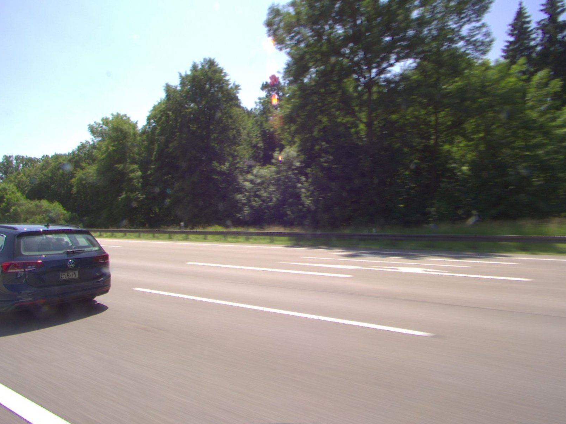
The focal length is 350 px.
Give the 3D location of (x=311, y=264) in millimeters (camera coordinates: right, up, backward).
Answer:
(961, -1712, -11627)

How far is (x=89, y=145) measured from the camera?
2468 inches

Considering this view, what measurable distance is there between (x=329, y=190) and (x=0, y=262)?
2816cm

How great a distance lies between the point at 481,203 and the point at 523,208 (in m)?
2.70

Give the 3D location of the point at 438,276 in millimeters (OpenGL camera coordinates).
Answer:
(4070, -1644, -9100)

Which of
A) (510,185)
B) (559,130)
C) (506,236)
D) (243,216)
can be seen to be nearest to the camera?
(506,236)

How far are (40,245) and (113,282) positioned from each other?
109cm

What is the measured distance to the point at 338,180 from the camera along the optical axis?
36.8m

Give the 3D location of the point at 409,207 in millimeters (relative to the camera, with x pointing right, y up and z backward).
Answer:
(11244, 387, -30942)

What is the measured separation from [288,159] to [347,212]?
9096mm

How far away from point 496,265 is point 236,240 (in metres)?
16.9

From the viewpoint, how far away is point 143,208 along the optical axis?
48.4m

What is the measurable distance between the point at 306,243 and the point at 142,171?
3566cm

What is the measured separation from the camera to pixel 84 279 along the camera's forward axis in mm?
4418

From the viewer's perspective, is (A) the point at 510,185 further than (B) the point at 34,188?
No

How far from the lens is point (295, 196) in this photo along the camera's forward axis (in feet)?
112

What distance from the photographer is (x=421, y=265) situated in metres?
11.4

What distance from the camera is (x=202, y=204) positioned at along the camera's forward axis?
4299cm

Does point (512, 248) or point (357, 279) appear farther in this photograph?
point (512, 248)

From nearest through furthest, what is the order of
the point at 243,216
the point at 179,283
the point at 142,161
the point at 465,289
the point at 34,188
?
the point at 465,289 < the point at 179,283 < the point at 243,216 < the point at 142,161 < the point at 34,188

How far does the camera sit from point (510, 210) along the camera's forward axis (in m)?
26.5

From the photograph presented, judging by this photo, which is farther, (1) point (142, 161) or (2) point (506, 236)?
(1) point (142, 161)

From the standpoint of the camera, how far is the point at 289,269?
1073 cm
